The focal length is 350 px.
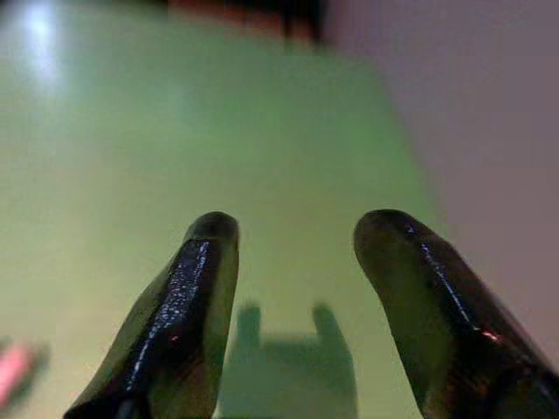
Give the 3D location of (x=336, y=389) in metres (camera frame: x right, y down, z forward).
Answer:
(0.032, 0.105, 0.203)

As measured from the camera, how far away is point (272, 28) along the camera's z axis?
2.608 feet

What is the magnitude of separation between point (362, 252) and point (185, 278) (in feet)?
0.181

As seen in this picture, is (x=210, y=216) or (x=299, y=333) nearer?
(x=210, y=216)

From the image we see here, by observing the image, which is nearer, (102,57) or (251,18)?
(102,57)

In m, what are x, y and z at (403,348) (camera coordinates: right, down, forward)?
(0.027, 0.031, 0.078)

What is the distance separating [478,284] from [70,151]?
0.288m

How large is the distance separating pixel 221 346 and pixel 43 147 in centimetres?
26.3

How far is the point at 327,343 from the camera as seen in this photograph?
220 millimetres

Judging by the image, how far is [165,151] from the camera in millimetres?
292

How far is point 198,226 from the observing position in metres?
0.087

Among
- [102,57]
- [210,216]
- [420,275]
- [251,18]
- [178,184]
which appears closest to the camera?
[420,275]

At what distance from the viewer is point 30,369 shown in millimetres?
172

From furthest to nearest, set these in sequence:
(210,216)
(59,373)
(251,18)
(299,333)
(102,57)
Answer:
(251,18) → (102,57) → (299,333) → (59,373) → (210,216)

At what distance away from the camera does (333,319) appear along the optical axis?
23.0 cm

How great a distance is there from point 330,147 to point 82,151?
22.0 centimetres

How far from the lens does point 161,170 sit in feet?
0.910

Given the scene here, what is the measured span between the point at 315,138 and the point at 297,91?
0.278ft

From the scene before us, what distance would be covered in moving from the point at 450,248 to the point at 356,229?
0.116 ft

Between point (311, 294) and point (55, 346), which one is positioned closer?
point (55, 346)

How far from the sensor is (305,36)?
0.805 metres

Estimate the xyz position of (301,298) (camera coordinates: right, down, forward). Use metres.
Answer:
(0.014, 0.060, 0.234)

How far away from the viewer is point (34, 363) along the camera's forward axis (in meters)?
0.174
